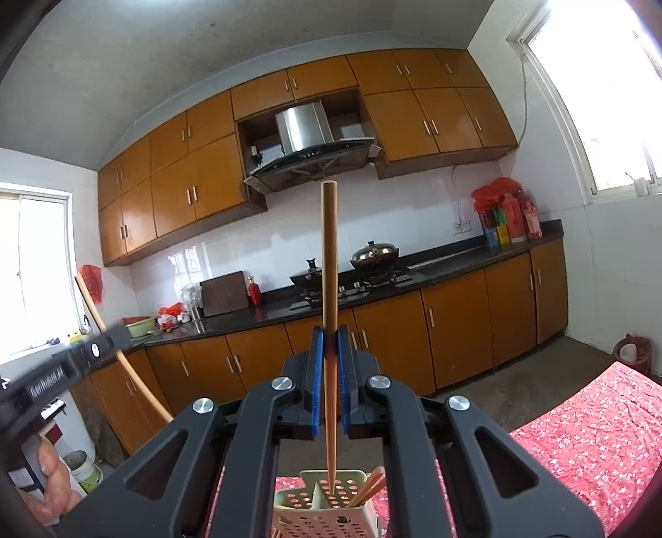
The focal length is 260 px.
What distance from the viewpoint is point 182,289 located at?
187.4 centimetres

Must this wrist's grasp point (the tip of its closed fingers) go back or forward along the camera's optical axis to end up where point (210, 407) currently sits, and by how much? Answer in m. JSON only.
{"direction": "back", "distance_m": 0.065}

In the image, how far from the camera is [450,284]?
4.262ft

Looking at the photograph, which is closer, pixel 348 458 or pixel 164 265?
pixel 348 458

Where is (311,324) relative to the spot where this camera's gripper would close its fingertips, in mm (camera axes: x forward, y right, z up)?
(1231, -103, -264)

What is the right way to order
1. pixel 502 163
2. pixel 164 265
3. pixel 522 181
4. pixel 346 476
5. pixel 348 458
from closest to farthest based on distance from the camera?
pixel 346 476 < pixel 348 458 < pixel 522 181 < pixel 502 163 < pixel 164 265

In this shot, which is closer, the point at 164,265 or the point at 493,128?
the point at 493,128

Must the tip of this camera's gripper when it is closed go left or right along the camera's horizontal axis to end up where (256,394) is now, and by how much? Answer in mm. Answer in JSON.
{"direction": "left", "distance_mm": 24}

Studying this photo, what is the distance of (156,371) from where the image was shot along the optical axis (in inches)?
57.88

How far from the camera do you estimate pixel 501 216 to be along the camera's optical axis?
1576mm

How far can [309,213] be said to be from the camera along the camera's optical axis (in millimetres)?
1898

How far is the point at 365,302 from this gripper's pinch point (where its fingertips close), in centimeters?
122.7

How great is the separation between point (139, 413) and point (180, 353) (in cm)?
57.8

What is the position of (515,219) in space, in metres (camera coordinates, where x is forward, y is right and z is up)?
(1.414, 1.284, 0.347)

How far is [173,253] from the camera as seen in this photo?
6.596 feet

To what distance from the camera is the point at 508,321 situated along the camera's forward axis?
1286mm

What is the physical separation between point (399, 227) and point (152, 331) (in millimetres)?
2226

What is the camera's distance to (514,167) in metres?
1.549

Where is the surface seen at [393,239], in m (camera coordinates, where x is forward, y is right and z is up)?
(1.864, 0.468, 0.218)

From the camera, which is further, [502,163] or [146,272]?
[146,272]

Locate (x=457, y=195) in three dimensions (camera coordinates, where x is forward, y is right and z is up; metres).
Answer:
(1.805, 1.017, 0.591)

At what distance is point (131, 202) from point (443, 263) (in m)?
2.478

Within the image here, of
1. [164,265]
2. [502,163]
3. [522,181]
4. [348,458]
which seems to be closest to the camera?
[348,458]

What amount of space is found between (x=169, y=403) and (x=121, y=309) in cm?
105.0

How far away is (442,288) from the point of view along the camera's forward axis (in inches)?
51.32

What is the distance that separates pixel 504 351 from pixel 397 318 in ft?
2.653

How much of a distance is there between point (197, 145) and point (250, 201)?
2.155 ft
